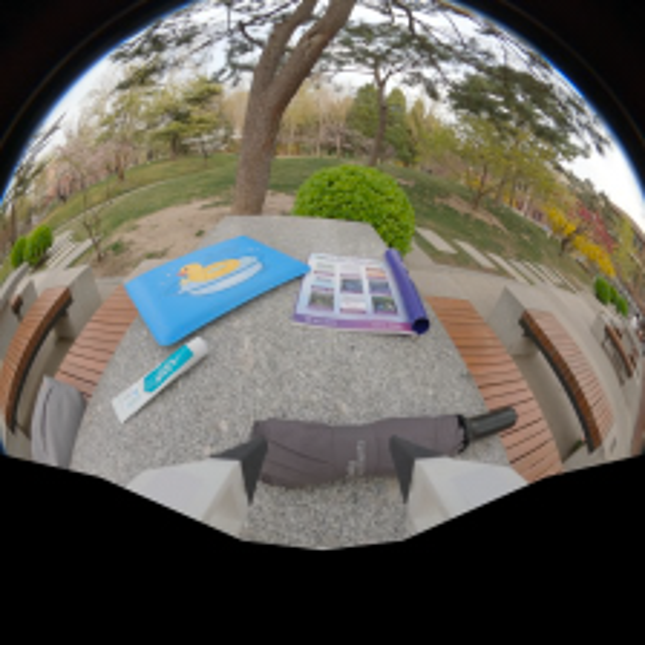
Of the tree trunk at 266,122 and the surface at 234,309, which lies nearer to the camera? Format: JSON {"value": "surface at 234,309"}
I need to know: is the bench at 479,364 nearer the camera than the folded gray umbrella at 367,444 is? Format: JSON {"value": false}
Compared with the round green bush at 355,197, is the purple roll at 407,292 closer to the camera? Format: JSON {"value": true}
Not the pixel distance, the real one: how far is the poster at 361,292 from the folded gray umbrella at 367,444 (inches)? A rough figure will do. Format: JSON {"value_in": 14}
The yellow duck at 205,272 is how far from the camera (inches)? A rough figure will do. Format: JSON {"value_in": 18}
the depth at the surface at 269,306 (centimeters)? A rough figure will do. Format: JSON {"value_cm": 44}
